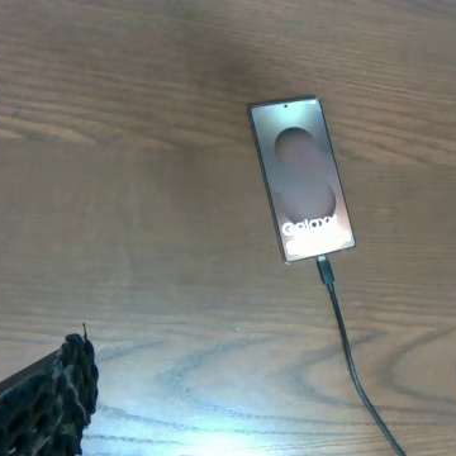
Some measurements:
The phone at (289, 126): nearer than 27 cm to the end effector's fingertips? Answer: no
